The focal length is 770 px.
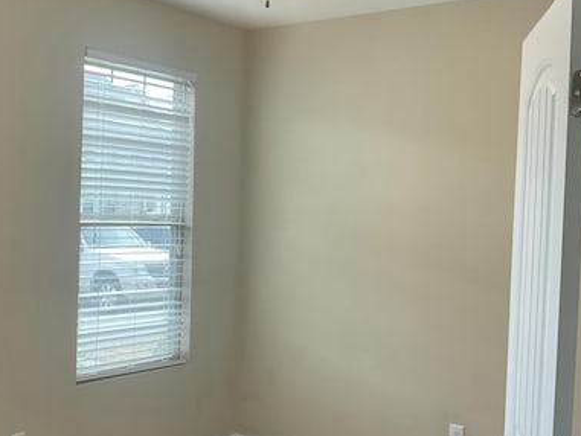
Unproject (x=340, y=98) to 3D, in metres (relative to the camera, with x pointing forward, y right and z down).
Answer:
(4.47, 0.29, -0.69)

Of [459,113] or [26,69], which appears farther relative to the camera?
[459,113]

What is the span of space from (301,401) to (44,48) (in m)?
2.51

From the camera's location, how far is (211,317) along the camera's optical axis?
4.65m

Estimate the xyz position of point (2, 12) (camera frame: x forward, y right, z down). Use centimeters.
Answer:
(333, -128, -91)

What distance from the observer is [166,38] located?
13.9 feet

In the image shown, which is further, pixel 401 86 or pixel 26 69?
pixel 401 86

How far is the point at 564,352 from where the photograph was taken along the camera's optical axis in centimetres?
148

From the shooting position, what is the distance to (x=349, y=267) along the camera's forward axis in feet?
14.5

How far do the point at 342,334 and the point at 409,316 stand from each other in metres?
0.45

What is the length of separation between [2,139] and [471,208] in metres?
2.33

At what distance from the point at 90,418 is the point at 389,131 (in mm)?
2215

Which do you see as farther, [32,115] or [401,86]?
[401,86]

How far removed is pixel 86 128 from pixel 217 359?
5.63 ft

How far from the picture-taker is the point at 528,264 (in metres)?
1.86

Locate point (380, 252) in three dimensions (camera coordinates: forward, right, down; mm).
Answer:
(4319, 499, 192)

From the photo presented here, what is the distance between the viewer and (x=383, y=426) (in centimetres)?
430

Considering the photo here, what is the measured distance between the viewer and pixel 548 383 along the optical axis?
156cm

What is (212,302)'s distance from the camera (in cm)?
466

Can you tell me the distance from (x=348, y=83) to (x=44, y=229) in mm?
1922

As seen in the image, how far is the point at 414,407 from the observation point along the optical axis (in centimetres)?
420
